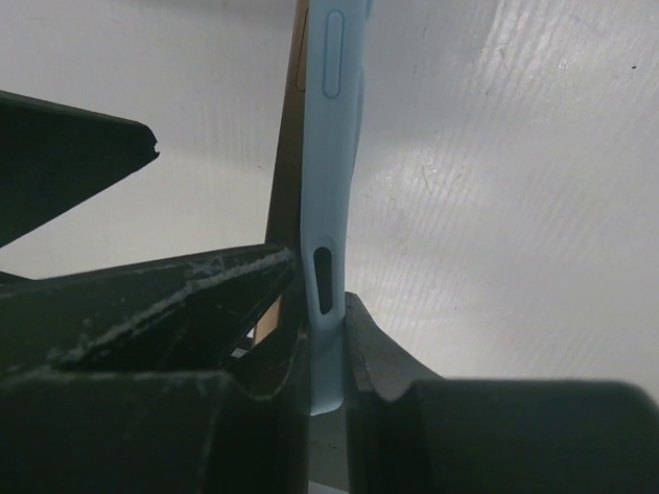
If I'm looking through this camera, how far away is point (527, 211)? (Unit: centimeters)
20.1

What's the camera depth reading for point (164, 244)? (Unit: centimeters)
26.5

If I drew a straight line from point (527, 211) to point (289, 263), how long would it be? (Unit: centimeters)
14.3

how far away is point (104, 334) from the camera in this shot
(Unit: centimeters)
6.6

